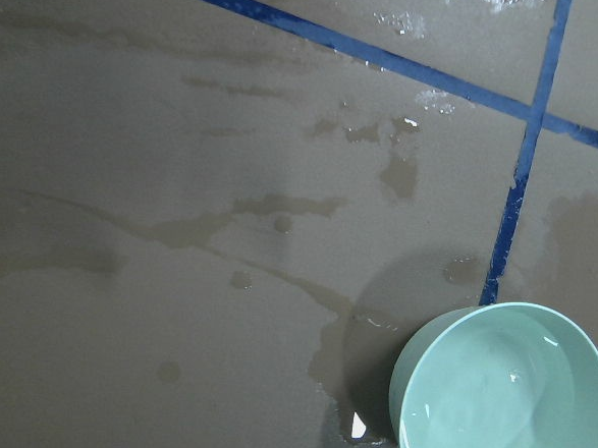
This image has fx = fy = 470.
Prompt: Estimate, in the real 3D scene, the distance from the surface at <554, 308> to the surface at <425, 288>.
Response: 8.7 centimetres

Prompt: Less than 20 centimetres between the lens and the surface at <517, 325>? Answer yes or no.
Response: No

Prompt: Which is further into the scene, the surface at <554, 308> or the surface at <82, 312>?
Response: The surface at <554, 308>

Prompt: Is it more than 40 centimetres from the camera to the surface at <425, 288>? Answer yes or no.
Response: No

